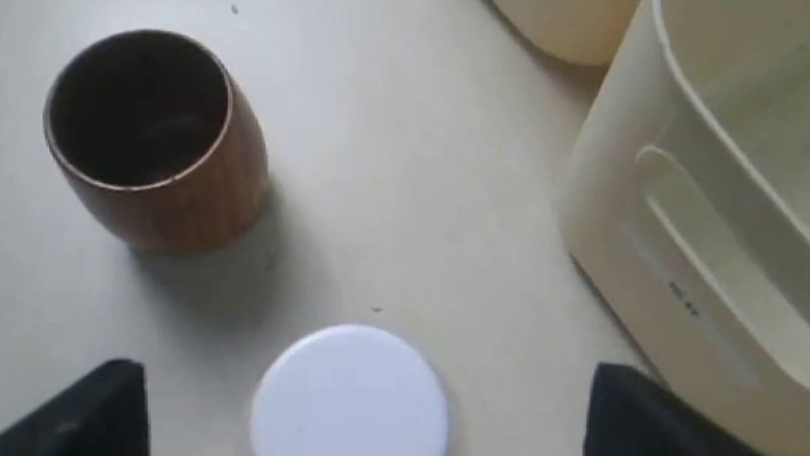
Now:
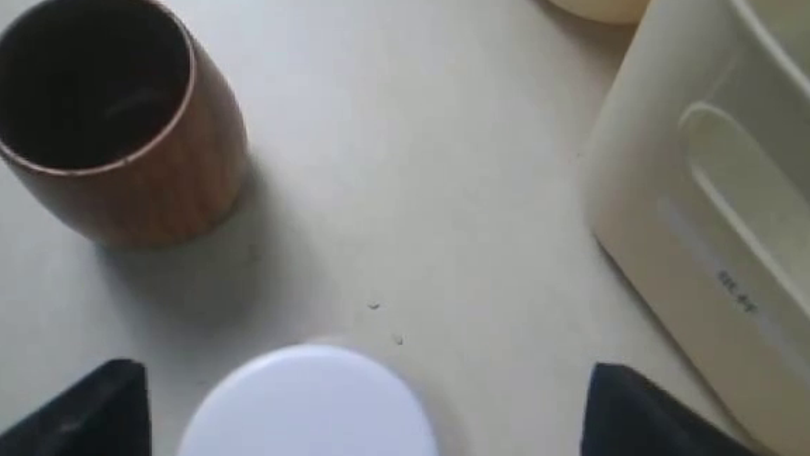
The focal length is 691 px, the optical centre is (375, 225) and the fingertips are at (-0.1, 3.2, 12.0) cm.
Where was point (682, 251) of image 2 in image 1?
[640, 265]
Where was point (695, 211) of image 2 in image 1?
[649, 232]
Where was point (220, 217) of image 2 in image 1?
[243, 228]
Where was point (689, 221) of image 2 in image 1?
[645, 240]
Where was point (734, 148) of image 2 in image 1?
[678, 183]
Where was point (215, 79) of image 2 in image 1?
[247, 111]
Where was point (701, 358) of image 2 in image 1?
[658, 356]
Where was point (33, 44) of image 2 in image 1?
[93, 76]
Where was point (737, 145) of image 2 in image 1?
[680, 181]
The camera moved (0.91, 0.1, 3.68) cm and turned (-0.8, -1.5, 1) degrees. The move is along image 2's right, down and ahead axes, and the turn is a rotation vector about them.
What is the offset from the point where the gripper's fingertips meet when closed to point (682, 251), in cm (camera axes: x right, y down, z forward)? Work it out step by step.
Same point in image 1: (640, 265)
Lens distortion: small
Corrected for the turn = (640, 265) rotated by (0.8, 1.5, -1) degrees = (661, 251)
Shift in x = 661 - 682 = -21 px
Pixels from centre = 661 - 375 = 286 px
Depth = (focal length * move right - pixels from centre * move ahead) / shift = (691 * 0.91 - 286 * 3.68) / (-21) = (628.81 - 1052.48) / (-21) = -423.67 / (-21) = 20.2 cm
Right of the camera = (x - centre x) * depth / focal length = (682 - 375) * 20.2 / 691 = 9.0 cm
Down from the camera = (y - centre y) * depth / focal length = (251 - 225) * 20.2 / 691 = 0.8 cm
From the fingertips = (right, down, depth) - fingertips = (9.0, 0.8, 20.2) - (-0.1, 3.2, 12.0) = (9.1, -2.4, 8.2) cm
If I closed now, would that point be between the fingertips? no
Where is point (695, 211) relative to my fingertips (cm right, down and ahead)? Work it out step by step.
Same point in image 1: (649, 232)
Lens distortion: small
Corrected for the turn = (649, 232) rotated by (0.8, 1.5, -1) degrees = (670, 217)
Shift in x = 670 - 695 = -25 px
Pixels from centre = 670 - 375 = 295 px
Depth = (focal length * move right - pixels from centre * move ahead) / shift = (691 * 0.91 - 295 * 3.68) / (-25) = (628.81 - 1085.6) / (-25) = -456.79 / (-25) = 18.3 cm
Right of the camera = (x - centre x) * depth / focal length = (695 - 375) * 18.3 / 691 = 8.5 cm
Down from the camera = (y - centre y) * depth / focal length = (211 - 225) * 18.3 / 691 = -0.4 cm
From the fingertips = (right, down, depth) - fingertips = (8.5, -0.4, 18.3) - (-0.1, 3.2, 12.0) = (8.6, -3.6, 6.3) cm
If I closed now, would that point be between the fingertips? no
